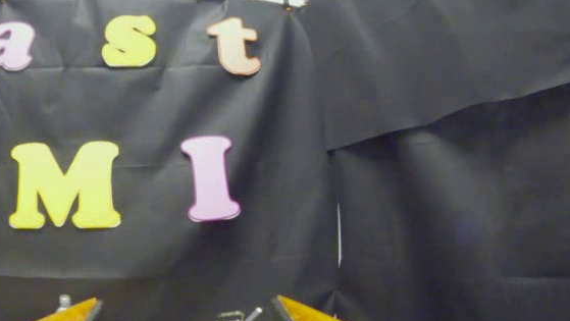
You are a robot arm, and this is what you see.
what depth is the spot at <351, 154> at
Looking through the camera, the spot at <351, 154> is about 110.6 cm away.
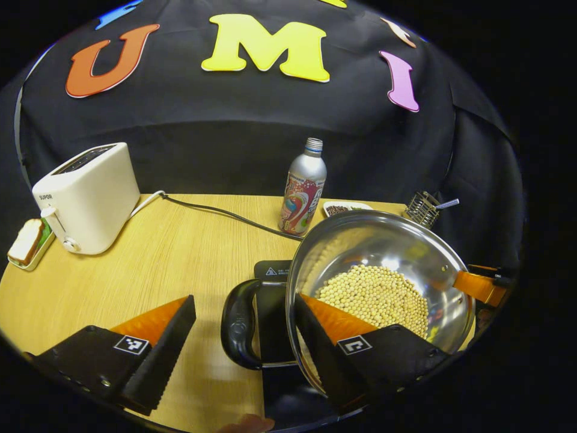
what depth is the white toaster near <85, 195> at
Looking through the camera, the white toaster near <85, 195> is about 15.4 cm away.
